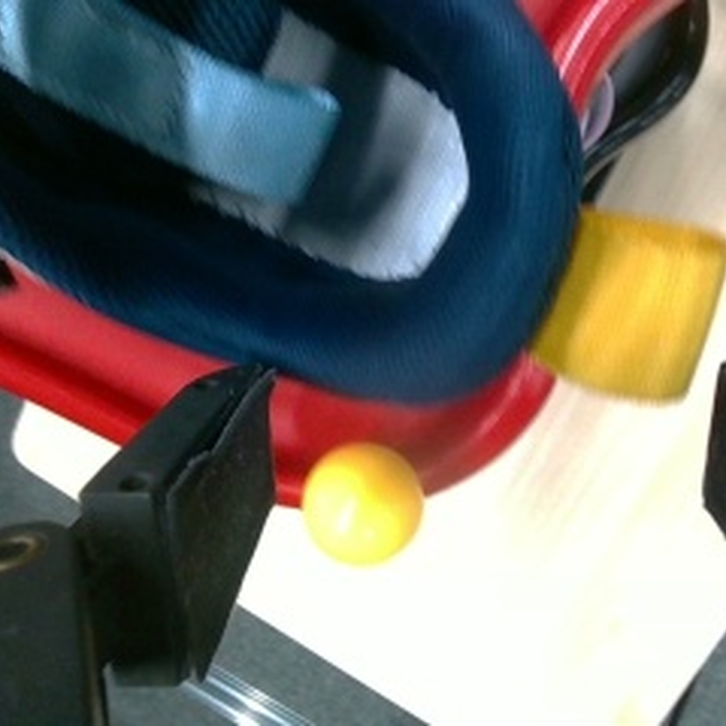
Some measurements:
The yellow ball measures 1 inch across.
